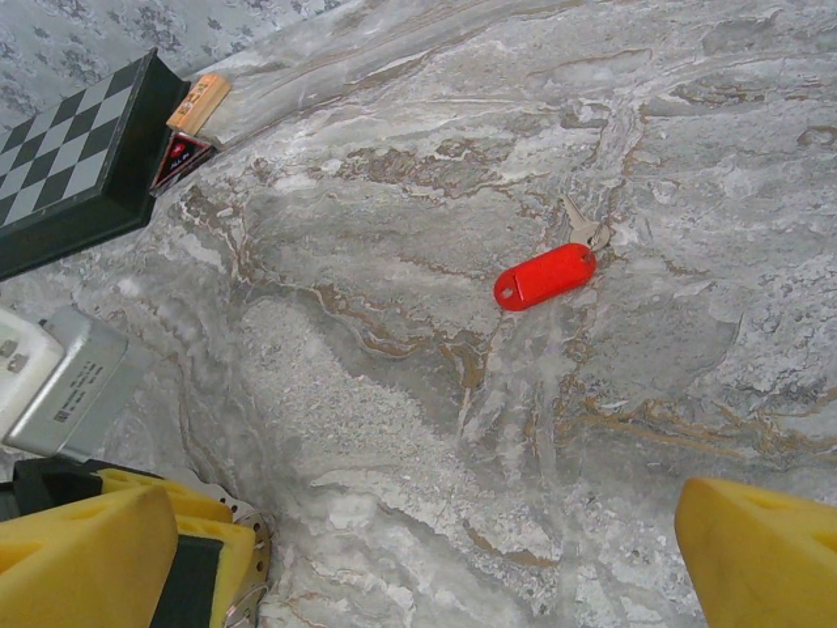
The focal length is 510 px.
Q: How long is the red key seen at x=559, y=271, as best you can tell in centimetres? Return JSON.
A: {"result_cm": 4.8}
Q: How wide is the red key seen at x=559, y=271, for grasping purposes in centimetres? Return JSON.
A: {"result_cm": 2.0}
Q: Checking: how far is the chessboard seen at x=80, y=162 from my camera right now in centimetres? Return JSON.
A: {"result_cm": 43.4}
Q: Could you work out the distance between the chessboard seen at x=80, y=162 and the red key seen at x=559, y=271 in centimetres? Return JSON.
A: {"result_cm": 42.2}
